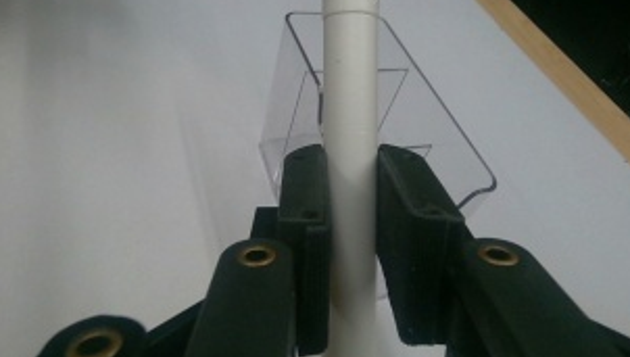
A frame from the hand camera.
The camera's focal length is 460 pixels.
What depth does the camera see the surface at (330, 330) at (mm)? roughly 94 mm
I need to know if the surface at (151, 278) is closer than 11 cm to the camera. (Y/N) N
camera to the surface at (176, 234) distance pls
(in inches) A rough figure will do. roughly 10 in
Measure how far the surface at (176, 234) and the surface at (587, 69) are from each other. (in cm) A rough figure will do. roughly 175 cm
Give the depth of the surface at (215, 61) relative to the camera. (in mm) roughly 360 mm
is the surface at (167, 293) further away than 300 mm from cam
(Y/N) N
